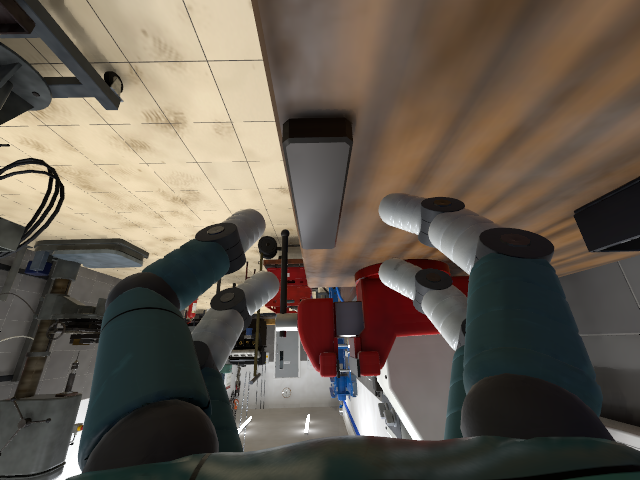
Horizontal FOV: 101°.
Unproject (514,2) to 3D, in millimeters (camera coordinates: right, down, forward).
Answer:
(76, -92, 102)

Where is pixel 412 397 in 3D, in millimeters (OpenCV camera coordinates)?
(196, 334, 554)

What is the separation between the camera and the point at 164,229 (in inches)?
88.60

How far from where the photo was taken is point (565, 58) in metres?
0.12

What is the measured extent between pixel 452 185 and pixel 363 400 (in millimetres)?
4213

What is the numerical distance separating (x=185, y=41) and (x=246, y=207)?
45.07 inches

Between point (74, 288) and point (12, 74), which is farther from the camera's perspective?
point (74, 288)

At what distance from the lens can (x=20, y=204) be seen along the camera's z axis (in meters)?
1.80

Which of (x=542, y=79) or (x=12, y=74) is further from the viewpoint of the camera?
(x=12, y=74)

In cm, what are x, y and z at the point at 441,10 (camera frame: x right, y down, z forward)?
(4.8, -9.1, 10.3)

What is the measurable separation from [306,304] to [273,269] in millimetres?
1865

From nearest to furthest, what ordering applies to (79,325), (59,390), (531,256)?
(531,256) → (79,325) → (59,390)

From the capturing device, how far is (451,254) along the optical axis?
9.1cm

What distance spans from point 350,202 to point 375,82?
12.1cm

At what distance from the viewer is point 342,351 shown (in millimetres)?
3401

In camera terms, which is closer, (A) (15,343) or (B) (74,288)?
(A) (15,343)

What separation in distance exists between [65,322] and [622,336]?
336.9 centimetres

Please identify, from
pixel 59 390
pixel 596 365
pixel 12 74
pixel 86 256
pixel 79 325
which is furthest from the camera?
pixel 59 390

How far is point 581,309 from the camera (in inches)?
23.39

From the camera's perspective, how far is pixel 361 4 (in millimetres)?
101

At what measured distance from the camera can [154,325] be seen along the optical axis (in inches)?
2.33

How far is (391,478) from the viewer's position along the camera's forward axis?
1.08 inches

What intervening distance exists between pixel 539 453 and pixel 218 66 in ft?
3.93
